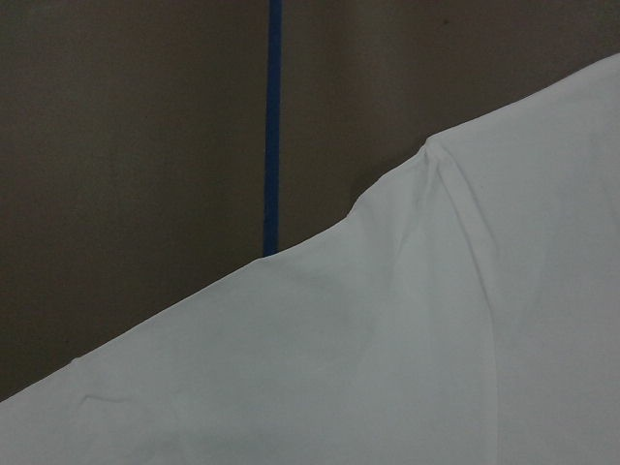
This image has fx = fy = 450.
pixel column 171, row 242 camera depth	12.0 in
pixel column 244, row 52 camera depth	13.1 in
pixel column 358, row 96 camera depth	11.9 in
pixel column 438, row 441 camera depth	9.3 in
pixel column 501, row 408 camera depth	9.2 in
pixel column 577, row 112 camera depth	10.3 in
